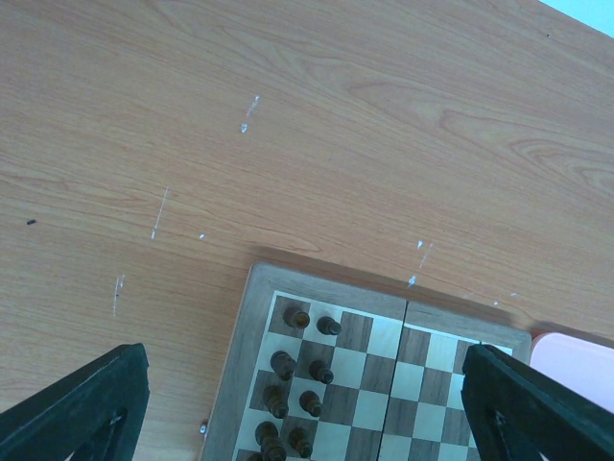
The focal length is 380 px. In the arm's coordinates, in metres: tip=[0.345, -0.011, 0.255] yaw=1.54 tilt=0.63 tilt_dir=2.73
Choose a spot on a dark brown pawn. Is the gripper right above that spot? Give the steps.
Dark brown pawn: pixel (310, 402)
Where the gripper would land: (233, 310)
Offset right in the image: about 0.060 m
Offset up in the image: about -0.072 m
Image right, in the arm's axes = (cos(yaw), sin(yaw)) = (cos(1.54), sin(1.54)) = (0.031, 1.000)
Image up, in the arm's axes = (-sin(yaw), cos(yaw)) = (-1.000, 0.031)
Move = offset right * image right + offset up * image up = 0.060 * (0.031, 1.000) + (-0.072) * (-1.000, 0.031) = (0.074, 0.058) m
Goal = tip + move = (0.345, -0.011) + (0.074, 0.058) = (0.419, 0.047) m
Distance to move = sqrt(0.074^2 + 0.058^2) = 0.094 m
Lined up (within 0.02 m)? 0.094 >= 0.02, so no
